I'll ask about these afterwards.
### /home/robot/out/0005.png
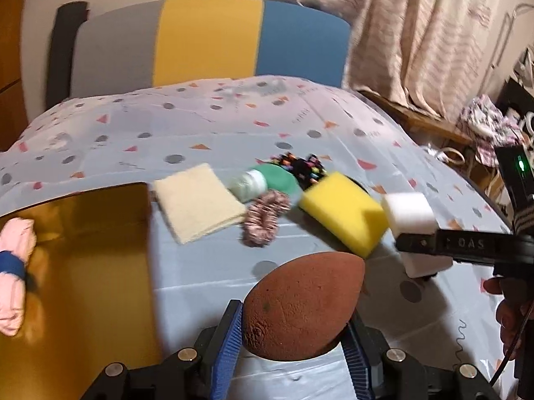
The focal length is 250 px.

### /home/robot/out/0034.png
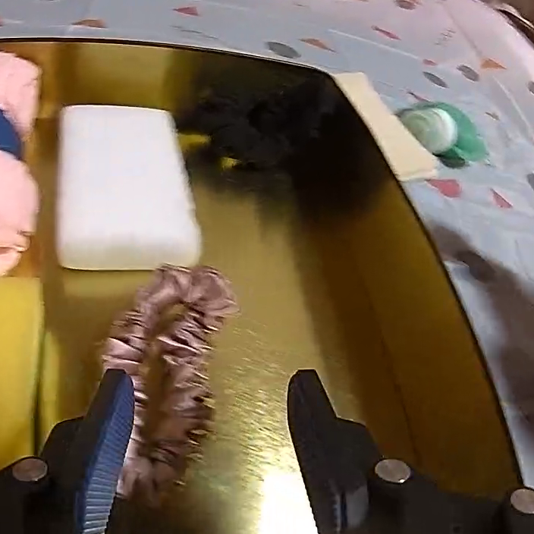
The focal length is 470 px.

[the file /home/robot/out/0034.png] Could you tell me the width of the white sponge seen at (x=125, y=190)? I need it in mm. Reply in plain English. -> The white sponge seen at (x=125, y=190) measures 58 millimetres across.
